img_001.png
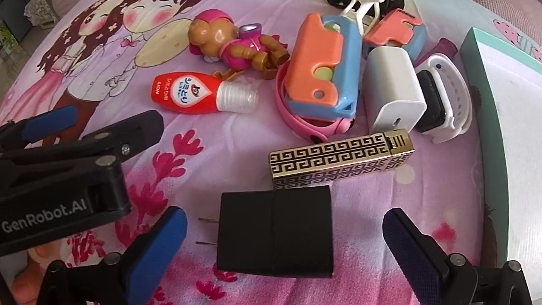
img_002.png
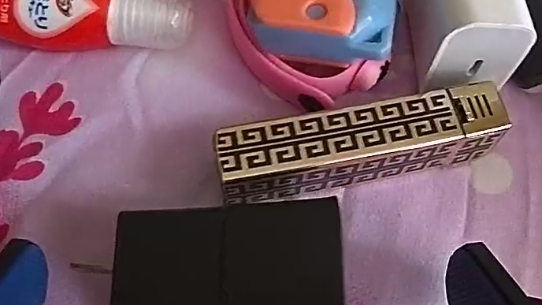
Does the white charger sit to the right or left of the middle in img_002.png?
right

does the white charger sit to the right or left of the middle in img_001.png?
right

